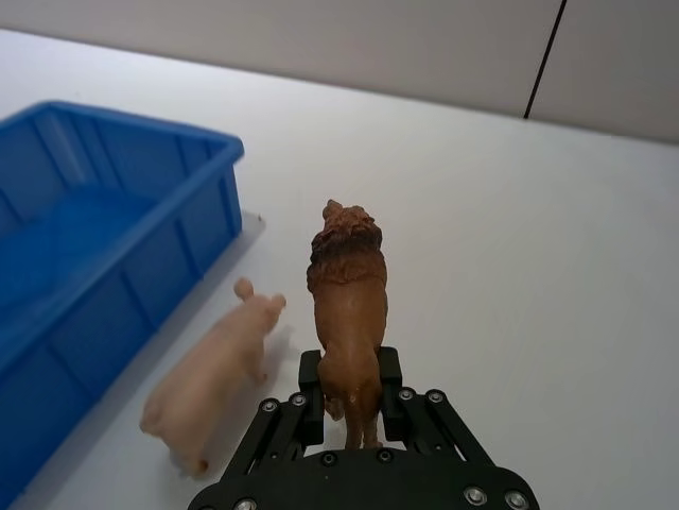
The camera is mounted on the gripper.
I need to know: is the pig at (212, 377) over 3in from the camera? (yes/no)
Yes.
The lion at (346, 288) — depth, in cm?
Roughly 16.1cm from the viewpoint.
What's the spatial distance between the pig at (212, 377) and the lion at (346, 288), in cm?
7.5cm
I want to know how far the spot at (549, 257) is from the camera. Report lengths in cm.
30.5cm from the camera.
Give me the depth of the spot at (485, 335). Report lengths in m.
Roughly 0.258m from the viewpoint.
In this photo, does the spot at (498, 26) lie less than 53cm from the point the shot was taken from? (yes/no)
Yes.
